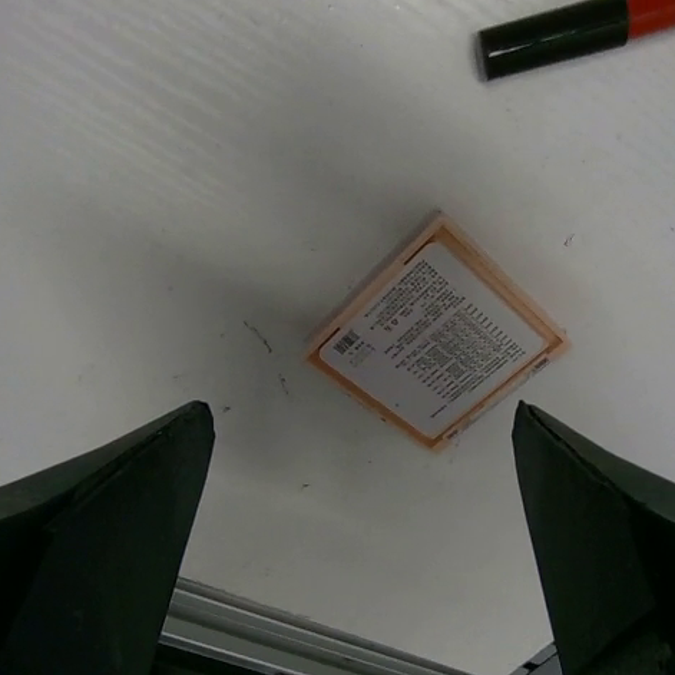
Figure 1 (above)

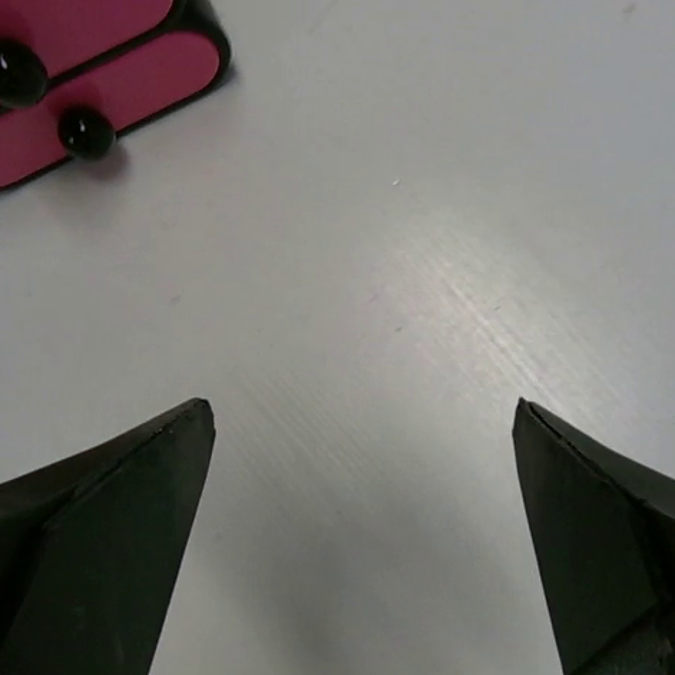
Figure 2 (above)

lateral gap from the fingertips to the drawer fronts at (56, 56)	left 16.2 cm
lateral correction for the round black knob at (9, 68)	left
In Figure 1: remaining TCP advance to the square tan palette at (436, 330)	5.2 cm
